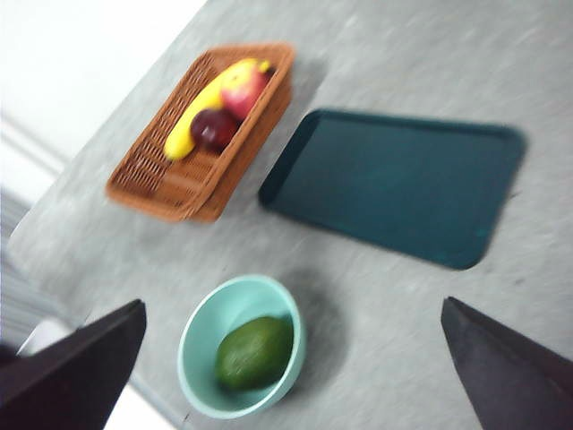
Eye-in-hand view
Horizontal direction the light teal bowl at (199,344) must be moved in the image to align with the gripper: right.
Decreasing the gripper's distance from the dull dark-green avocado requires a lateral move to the left.
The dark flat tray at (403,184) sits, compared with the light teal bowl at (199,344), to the right in the photo.
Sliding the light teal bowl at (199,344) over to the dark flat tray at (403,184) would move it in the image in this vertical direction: up.
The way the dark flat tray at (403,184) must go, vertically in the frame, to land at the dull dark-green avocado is down.
